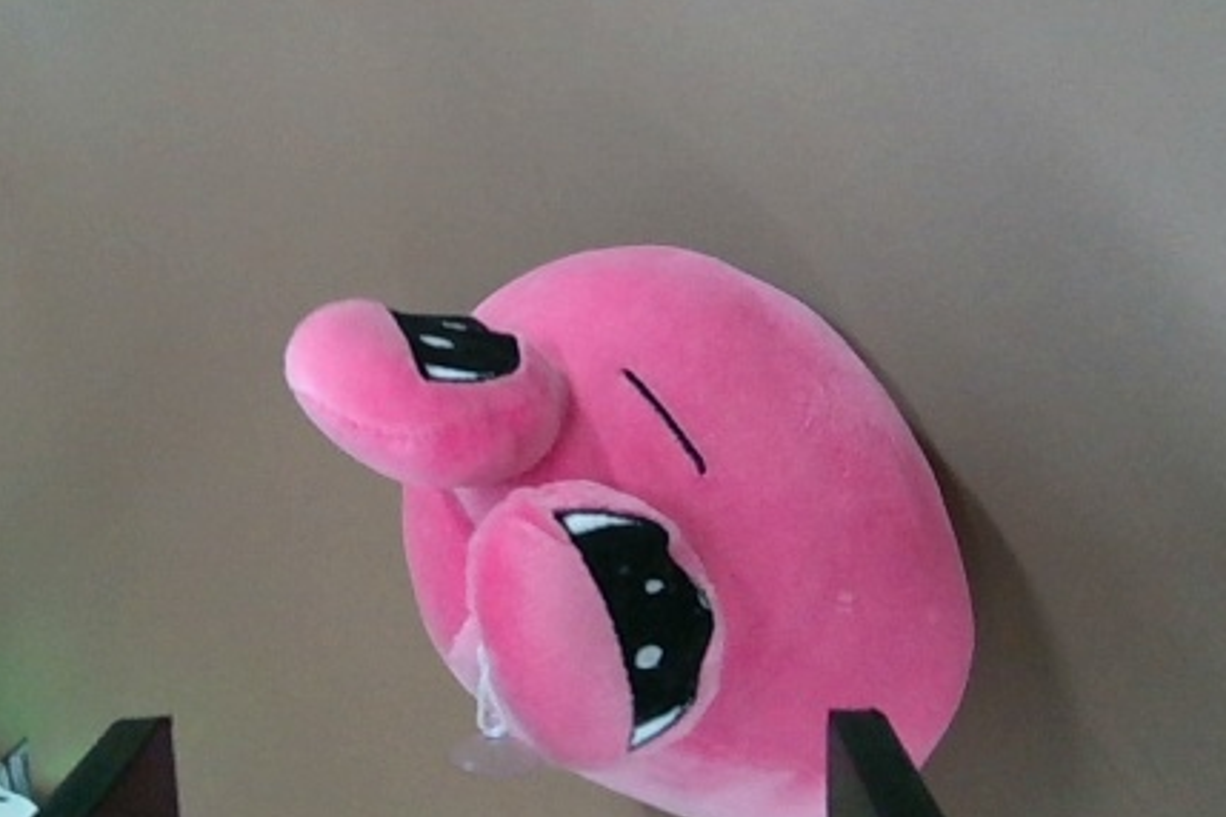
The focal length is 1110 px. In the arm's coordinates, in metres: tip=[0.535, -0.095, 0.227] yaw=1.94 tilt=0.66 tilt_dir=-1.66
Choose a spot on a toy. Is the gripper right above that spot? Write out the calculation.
Toy: pixel (678, 541)
Where the gripper would land: (824, 642)
Gap right in the image ≈ -0.014 m
Gap up in the image ≈ 0.026 m
Image right, in the arm's axes = (cos(yaw), sin(yaw)) = (cos(1.94), sin(1.94)) = (-0.361, 0.933)
Image up, in the arm's axes = (-sin(yaw), cos(yaw)) = (-0.933, -0.361)
Move = gap right × image right + gap up × image up = -0.014 × (-0.361, 0.933) + 0.026 × (-0.933, -0.361) = (-0.019, -0.022) m
Target = tip + move = (0.535, -0.095) + (-0.019, -0.022) = (0.516, -0.117) m
Distance to move = √((-0.019)² + (-0.022)²) = 0.029 m
Lined up (within 0.02 m)? 0.029 ≥ 0.02, so no
